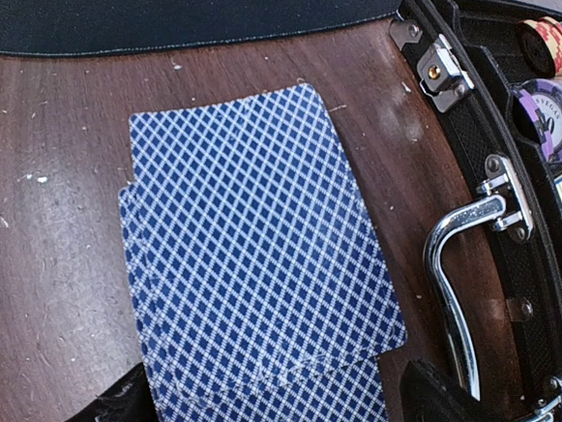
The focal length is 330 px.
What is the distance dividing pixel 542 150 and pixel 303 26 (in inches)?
4.51

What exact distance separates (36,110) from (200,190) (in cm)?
9.3

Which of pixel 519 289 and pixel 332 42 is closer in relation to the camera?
pixel 519 289

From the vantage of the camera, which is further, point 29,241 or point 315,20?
point 315,20

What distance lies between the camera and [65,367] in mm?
90

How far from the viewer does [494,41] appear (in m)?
0.14

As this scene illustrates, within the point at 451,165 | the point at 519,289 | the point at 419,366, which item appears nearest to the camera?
the point at 419,366

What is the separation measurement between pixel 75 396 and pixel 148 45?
14.2cm

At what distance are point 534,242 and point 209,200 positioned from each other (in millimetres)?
115

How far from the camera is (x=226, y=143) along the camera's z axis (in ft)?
0.31

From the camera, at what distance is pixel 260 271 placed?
3.33 inches

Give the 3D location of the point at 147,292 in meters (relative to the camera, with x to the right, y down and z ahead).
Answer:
(-0.034, 0.021, 0.078)

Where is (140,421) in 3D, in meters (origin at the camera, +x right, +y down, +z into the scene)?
(-0.043, 0.064, 0.080)

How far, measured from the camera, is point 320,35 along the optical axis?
13.8 cm

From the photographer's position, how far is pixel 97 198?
0.11m

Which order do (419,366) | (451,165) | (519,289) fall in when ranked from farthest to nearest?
(451,165), (519,289), (419,366)

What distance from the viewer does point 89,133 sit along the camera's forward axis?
0.11 metres

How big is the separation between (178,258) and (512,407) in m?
0.16

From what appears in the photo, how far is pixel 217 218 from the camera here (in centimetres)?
8.7

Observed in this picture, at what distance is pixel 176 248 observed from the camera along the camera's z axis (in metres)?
0.08

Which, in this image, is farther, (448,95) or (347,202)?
(448,95)

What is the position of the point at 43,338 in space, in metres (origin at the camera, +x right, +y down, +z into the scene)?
(-0.085, 0.046, 0.091)

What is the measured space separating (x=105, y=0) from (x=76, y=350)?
0.521 ft
